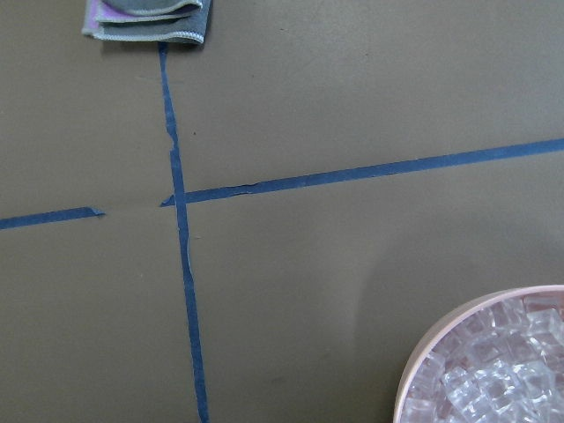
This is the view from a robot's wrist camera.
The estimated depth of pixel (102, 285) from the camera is 0.381 metres.
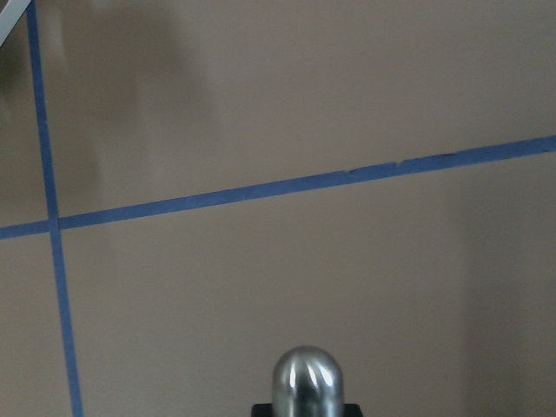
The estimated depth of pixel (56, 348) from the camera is 0.319 metres.
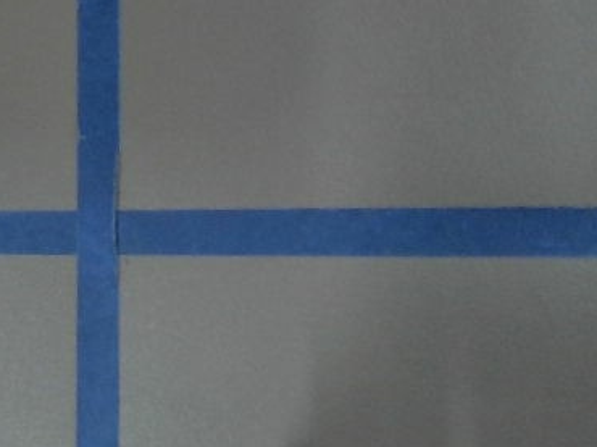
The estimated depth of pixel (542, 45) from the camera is 0.154 metres.
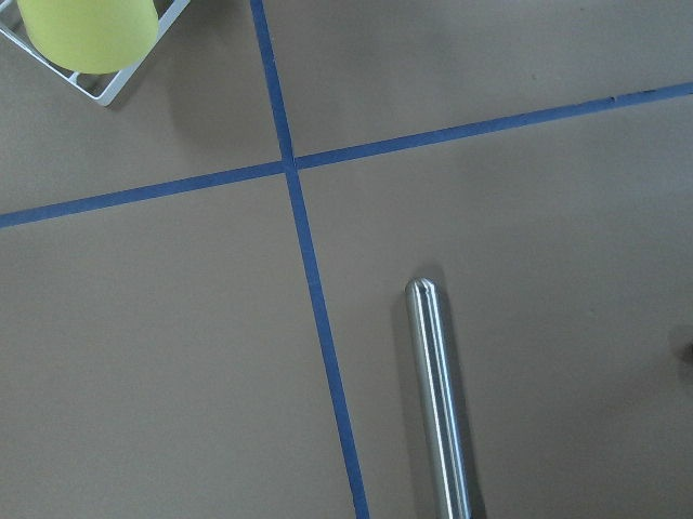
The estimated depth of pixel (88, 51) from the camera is 0.288 metres.
